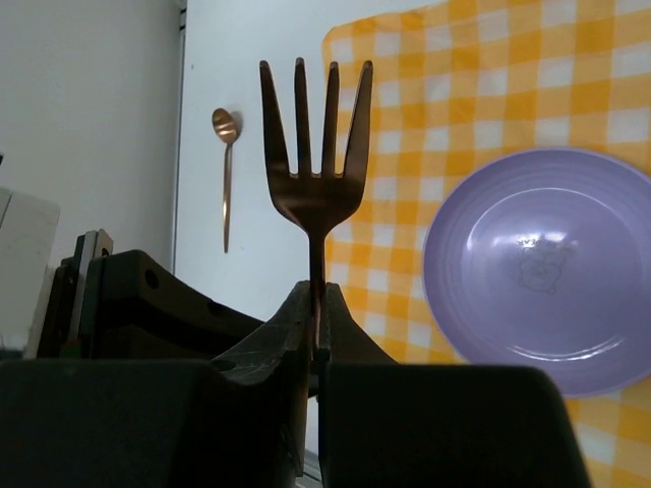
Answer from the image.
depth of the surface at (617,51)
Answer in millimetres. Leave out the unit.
308

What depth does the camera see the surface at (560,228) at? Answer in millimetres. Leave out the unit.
327

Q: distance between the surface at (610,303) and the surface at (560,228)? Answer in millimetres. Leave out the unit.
68

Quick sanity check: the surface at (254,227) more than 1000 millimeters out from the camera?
Nope

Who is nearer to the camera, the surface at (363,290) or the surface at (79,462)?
surface at (79,462)

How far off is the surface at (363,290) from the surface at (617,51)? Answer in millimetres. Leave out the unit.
309

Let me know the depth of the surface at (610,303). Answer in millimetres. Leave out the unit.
303

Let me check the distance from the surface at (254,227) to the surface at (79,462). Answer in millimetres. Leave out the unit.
544

